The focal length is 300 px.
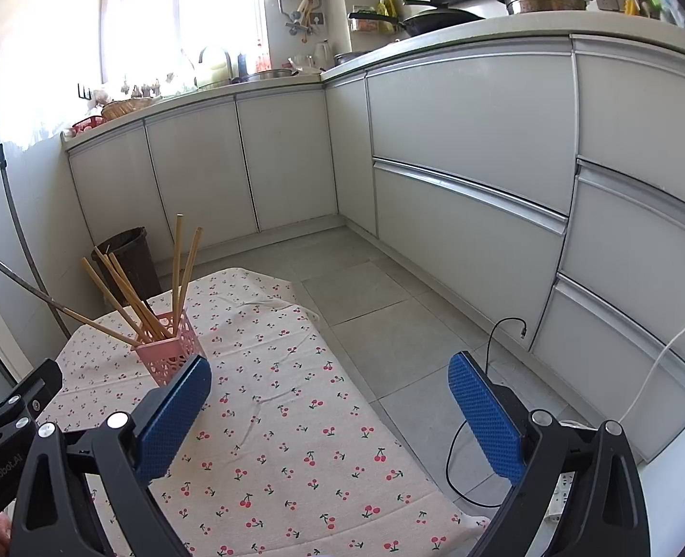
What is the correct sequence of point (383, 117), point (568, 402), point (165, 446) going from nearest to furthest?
point (165, 446)
point (568, 402)
point (383, 117)

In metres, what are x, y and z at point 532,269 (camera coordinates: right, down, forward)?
(0.401, -0.018, 0.532)

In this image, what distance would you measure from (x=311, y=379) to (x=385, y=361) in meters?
0.402

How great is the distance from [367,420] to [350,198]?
43.81 inches

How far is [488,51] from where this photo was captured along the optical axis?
1.356 feet

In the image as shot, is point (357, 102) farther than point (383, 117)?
Yes

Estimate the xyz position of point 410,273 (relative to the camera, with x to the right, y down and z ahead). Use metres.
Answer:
(0.260, -0.018, 1.106)

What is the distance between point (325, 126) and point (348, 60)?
34.1cm

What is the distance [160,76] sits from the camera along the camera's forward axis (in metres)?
1.218

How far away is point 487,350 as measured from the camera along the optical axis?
0.711 m

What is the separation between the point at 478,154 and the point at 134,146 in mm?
1262

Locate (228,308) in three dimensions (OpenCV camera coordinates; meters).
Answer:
(-0.216, 0.058, 0.532)

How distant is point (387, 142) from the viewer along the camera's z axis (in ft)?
2.913

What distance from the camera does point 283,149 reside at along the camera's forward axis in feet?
4.012

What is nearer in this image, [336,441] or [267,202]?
[336,441]

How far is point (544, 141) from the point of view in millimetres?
402

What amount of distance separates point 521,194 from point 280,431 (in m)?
0.589

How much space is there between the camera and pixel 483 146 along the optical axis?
549mm

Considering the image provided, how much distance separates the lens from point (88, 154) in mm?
833

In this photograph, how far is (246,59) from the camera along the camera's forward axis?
136.3cm

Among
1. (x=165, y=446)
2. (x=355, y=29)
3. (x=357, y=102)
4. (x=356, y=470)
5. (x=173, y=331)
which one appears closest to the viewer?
(x=165, y=446)

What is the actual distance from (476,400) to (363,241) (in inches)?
51.44
